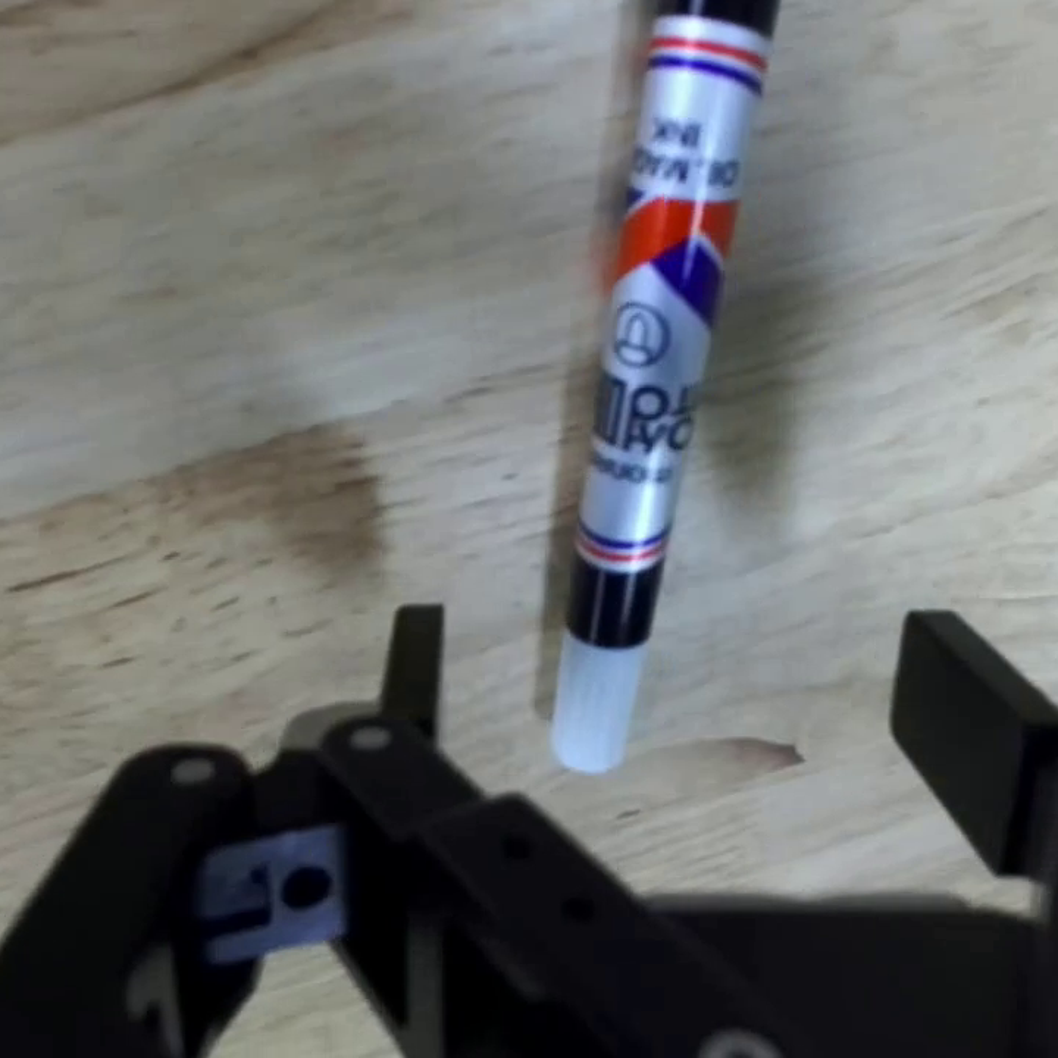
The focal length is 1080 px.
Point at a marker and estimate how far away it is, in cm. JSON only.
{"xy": [707, 49], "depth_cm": 13.9}
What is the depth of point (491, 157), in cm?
15.2
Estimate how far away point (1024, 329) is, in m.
0.180
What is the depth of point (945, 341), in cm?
17.9
